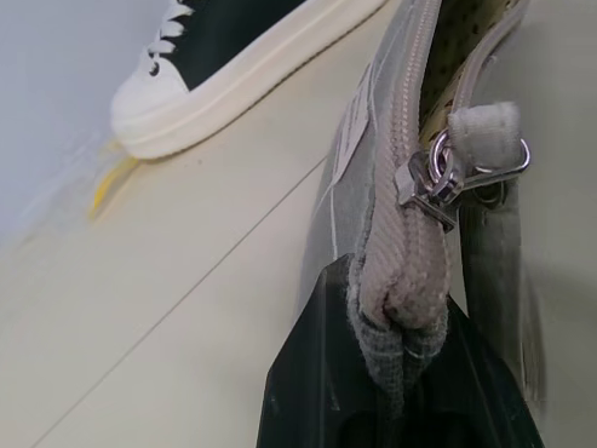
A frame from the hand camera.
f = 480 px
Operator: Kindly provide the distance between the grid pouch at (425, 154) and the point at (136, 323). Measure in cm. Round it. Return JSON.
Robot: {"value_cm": 21}
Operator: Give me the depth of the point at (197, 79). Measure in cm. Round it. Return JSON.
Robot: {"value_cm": 36}
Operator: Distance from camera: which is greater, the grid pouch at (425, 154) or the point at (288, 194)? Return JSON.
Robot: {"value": "point at (288, 194)"}
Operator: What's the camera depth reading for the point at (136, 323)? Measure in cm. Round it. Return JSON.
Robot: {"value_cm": 25}
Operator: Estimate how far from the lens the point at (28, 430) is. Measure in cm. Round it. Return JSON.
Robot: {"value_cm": 24}
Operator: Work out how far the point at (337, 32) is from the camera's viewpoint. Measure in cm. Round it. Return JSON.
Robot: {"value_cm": 36}
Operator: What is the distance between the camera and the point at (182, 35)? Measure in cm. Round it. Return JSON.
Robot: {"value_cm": 35}
